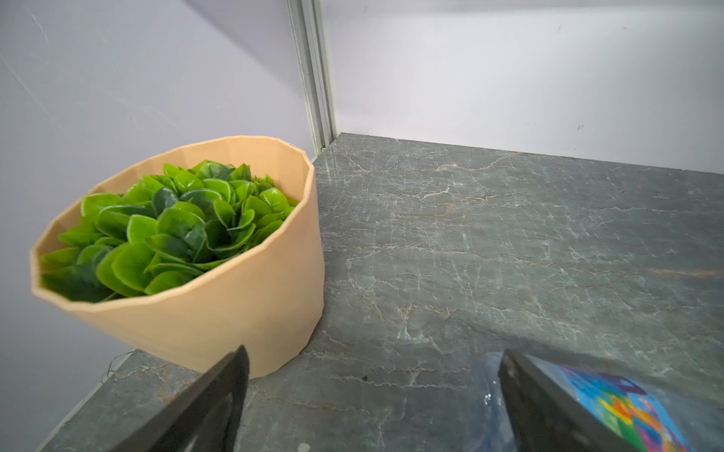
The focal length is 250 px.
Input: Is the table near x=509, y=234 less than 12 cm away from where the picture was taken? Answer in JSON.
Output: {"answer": false}
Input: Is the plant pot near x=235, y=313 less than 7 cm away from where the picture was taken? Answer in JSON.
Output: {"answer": false}
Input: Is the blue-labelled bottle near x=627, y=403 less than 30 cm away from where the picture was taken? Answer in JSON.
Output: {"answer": true}
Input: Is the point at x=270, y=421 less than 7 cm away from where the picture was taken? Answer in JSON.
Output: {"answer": false}
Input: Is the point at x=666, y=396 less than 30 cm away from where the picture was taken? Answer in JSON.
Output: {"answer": true}
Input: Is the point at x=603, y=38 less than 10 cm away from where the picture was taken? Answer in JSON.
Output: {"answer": false}
